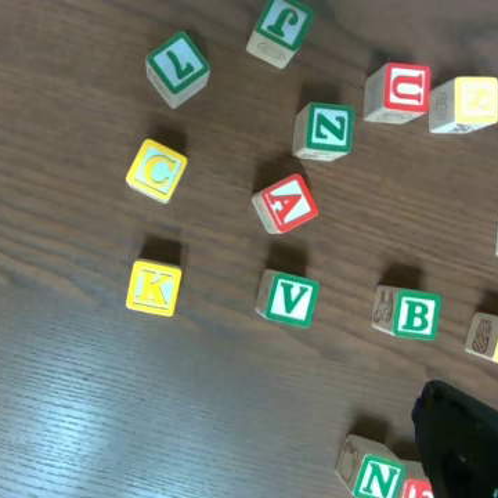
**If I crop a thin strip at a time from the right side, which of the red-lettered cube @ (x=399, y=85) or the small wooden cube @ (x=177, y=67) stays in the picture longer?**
the small wooden cube

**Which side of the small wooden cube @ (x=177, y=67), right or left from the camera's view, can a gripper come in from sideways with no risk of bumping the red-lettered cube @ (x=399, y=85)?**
left

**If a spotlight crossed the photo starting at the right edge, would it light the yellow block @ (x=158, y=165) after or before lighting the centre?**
after

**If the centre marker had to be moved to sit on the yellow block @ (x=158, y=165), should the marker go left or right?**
left

